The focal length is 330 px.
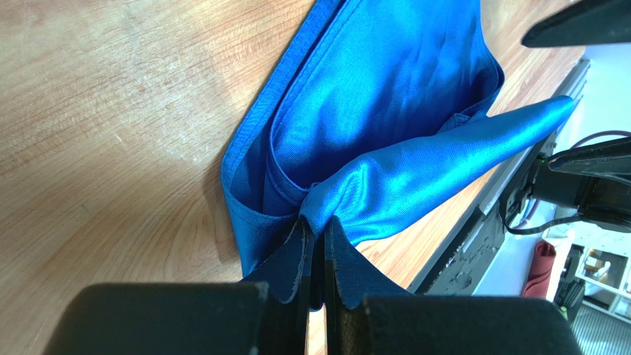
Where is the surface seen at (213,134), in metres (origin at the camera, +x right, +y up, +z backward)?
(-0.037, 0.016, -0.120)

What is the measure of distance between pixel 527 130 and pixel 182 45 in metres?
0.191

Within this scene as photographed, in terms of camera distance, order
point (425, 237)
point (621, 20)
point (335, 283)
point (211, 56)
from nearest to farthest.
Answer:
point (335, 283) < point (211, 56) < point (621, 20) < point (425, 237)

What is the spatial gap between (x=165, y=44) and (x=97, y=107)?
0.027m

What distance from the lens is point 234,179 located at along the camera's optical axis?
0.130 m

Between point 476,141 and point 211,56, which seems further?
point 476,141

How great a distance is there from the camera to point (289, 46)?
132mm

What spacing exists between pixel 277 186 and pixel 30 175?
80 mm

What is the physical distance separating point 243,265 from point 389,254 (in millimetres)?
137

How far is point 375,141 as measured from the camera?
7.38 inches

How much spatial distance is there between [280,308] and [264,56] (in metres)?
0.106

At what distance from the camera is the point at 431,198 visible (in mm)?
172

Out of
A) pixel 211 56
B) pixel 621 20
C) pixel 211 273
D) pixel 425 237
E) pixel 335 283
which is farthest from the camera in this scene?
pixel 425 237

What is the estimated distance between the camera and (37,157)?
8.7 cm

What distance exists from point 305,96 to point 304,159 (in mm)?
29

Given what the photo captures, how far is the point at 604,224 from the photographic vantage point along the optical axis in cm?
39.1

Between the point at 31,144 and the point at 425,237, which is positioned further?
the point at 425,237

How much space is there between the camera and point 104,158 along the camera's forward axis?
0.098 meters

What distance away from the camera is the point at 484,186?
0.360 m

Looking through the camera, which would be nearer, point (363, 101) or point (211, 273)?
point (211, 273)

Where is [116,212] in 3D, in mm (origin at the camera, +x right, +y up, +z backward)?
(-63, -11, -104)

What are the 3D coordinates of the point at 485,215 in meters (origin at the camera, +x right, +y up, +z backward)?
(0.200, -0.045, -0.382)

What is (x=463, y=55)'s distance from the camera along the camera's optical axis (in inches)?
9.01
